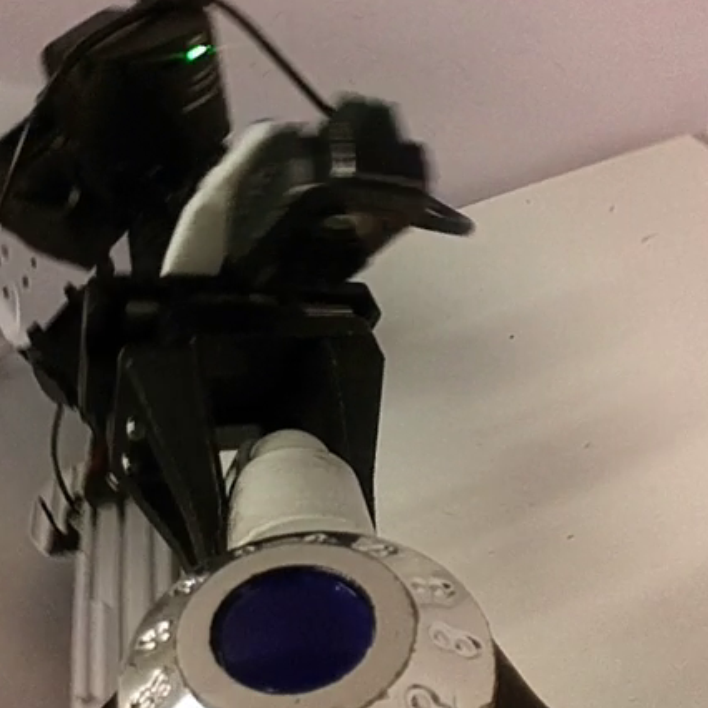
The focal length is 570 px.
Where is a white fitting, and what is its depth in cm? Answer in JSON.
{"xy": [293, 489], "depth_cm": 12.5}
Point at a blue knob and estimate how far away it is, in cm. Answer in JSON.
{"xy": [280, 607], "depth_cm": 7.2}
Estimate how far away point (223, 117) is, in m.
0.21
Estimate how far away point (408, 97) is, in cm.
57.0
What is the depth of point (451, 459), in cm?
42.4
